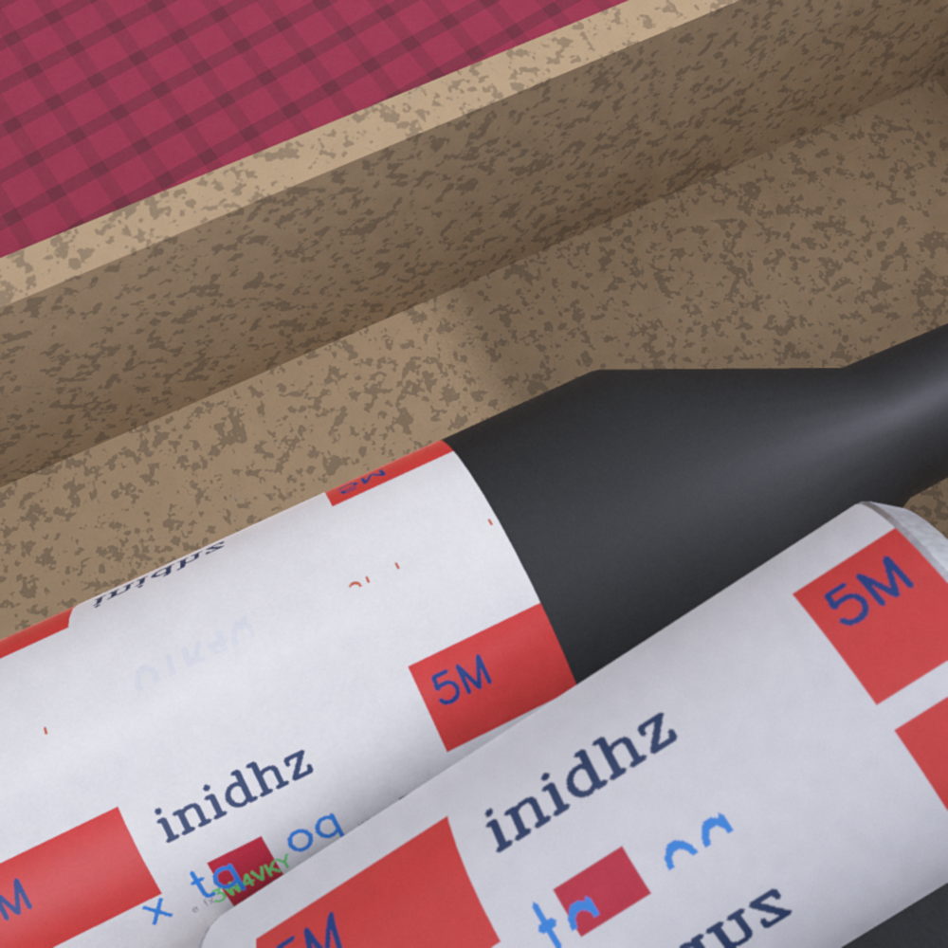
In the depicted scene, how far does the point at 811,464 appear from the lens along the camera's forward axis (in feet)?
0.736

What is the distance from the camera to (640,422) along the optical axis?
21.8 cm

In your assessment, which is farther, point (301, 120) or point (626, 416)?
point (301, 120)

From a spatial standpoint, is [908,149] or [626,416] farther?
[908,149]

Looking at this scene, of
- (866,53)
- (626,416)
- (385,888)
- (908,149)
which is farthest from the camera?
(908,149)

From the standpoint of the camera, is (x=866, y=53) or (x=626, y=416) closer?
(x=626, y=416)

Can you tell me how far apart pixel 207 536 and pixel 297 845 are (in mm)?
106

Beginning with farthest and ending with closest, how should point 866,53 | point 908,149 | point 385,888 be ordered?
point 908,149 → point 866,53 → point 385,888

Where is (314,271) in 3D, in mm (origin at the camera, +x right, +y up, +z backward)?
(-37, 47, -271)

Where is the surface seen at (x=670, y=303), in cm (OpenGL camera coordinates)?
(5.2, 4.5, -30.8)

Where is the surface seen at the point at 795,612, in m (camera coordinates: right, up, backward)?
(0.046, -0.020, -0.165)

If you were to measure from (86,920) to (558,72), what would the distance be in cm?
18.7

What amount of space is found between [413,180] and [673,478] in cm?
9.3

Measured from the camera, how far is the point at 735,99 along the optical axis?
0.289 metres

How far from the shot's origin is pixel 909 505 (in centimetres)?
28.9

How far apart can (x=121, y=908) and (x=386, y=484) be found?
87 millimetres

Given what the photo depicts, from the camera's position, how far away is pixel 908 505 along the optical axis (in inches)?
11.37

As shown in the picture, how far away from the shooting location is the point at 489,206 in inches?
11.05

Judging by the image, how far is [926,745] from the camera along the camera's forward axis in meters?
0.154

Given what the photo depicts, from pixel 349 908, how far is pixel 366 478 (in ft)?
0.287

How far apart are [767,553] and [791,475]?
0.66 inches

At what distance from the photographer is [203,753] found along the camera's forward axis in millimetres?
197

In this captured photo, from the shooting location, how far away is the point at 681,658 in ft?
0.562
